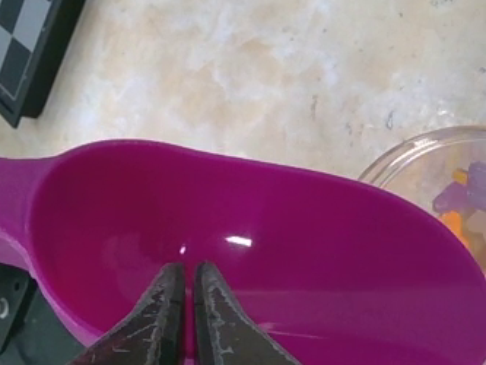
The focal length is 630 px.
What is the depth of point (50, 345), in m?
0.40
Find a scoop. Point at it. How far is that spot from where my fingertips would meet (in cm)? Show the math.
Where the fingertips would meet: pixel (189, 275), depth ≈ 14.9 cm
Scoop: pixel (353, 275), depth ≈ 17.0 cm
Forward = object depth - fingertip depth = 17.0 - 14.9 = 2.1 cm
Right of the fingertips ≈ 4.4 cm
Down from the fingertips ≈ 0.3 cm
Total distance = √(forward² + right² + down²) = √(2.1² + 4.4² + 0.3²) = 4.9 cm
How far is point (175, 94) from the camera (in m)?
0.35
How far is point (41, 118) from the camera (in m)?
0.45
